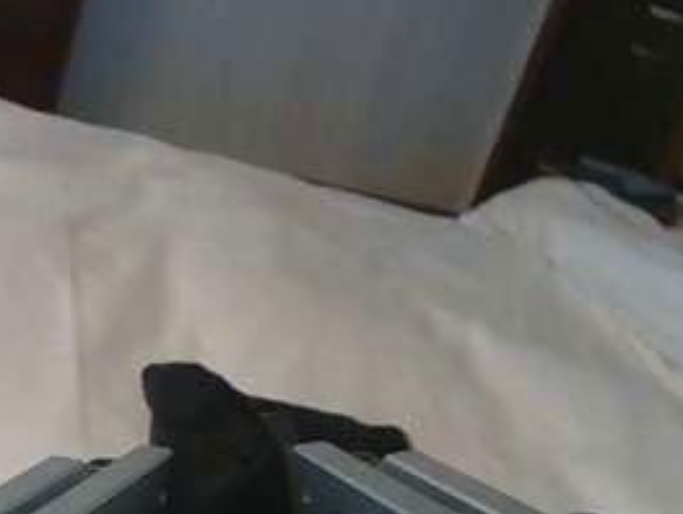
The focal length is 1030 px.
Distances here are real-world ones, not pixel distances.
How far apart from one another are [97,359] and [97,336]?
0.035 meters

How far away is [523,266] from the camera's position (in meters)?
1.408

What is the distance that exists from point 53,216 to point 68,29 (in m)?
1.870

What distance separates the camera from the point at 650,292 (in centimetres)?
128.5

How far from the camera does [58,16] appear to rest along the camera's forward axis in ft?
8.462

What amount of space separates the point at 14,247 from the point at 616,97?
2.982 meters

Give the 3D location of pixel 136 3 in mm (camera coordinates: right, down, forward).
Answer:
(-638, -793, 3126)

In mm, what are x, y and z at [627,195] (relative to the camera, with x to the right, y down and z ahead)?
(571, -128, 2225)

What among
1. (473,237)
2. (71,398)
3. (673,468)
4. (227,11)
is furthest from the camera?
(227,11)

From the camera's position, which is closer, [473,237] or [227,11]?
[473,237]

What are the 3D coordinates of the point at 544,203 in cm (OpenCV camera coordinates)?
(28.7, -7.9, 156.6)

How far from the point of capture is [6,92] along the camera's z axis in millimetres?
2609

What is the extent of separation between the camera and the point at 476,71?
3.578 m

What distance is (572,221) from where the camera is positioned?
148.4 centimetres

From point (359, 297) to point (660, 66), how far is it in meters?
2.705

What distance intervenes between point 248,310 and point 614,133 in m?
2.863

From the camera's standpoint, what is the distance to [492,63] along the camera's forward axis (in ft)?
11.770

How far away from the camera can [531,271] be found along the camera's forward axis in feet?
4.576

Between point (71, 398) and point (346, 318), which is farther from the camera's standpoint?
point (346, 318)

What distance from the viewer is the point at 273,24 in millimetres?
3294

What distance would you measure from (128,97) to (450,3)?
110.5 centimetres

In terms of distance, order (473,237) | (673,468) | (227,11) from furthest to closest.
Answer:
(227,11), (473,237), (673,468)

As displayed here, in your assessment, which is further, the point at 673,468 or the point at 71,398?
the point at 673,468
